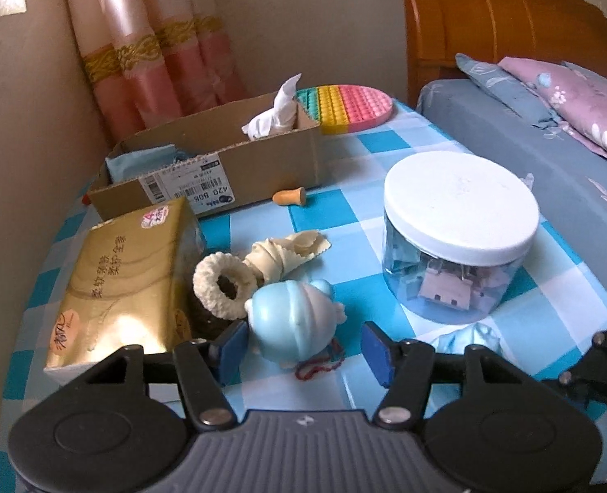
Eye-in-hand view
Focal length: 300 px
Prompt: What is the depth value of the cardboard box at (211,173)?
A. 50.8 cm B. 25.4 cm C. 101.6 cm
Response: B. 25.4 cm

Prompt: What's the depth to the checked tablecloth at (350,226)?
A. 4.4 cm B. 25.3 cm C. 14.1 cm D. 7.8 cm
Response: B. 25.3 cm

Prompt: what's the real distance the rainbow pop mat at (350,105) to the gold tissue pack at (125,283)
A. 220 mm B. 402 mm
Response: B. 402 mm

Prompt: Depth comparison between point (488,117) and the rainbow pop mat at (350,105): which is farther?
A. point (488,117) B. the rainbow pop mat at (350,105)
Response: A. point (488,117)

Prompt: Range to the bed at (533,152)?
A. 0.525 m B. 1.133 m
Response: A. 0.525 m

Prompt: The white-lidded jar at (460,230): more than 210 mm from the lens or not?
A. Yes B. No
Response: B. No

